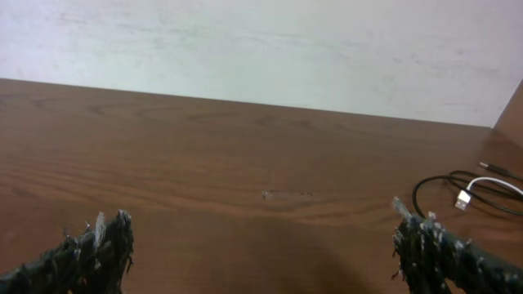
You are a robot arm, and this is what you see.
- Does the small white plug appear on the left or right relative to the tool tip?
- I'm going with right.
